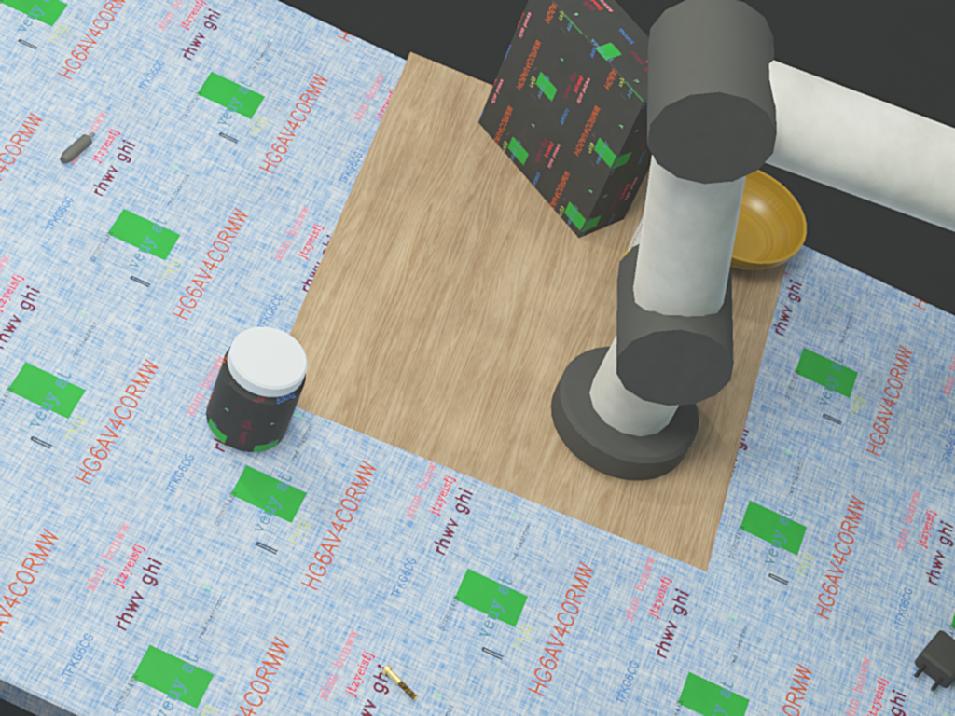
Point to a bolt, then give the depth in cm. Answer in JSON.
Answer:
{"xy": [399, 681], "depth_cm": 232.6}

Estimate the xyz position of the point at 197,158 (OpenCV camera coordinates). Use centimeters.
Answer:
(-27.0, -19.2, 264.7)

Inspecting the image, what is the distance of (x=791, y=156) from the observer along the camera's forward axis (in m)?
2.25

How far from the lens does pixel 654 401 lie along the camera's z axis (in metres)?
2.47

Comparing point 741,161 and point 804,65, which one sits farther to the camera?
point 804,65

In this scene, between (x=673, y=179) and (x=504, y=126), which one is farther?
(x=504, y=126)

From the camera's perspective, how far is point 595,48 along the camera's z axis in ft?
8.55

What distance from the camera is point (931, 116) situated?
12.980 ft

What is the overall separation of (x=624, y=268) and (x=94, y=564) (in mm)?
547

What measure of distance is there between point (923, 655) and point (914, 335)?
41.1 cm

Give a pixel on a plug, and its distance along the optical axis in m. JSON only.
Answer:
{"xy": [76, 147], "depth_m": 2.594}

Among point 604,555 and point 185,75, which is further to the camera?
point 185,75

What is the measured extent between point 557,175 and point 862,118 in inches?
20.45

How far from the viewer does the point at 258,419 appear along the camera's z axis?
2.40m

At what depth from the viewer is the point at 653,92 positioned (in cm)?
222.7

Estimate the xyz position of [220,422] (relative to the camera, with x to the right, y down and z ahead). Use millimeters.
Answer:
(-226, 57, 2420)

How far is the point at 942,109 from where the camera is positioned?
3.97 meters

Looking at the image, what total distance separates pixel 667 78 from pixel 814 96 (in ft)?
0.42

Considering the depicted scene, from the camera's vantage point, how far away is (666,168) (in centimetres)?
224.6
